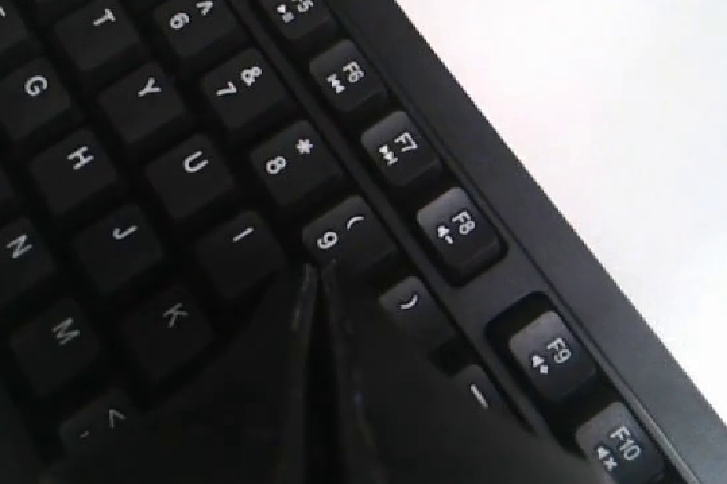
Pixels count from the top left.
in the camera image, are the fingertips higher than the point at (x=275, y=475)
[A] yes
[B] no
A
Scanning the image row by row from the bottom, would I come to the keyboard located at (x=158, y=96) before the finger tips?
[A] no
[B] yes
A
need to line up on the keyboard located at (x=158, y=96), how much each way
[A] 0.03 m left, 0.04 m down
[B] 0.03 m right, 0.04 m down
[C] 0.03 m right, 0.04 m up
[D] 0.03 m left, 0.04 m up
D
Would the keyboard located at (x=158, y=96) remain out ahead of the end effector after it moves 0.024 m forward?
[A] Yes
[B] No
A
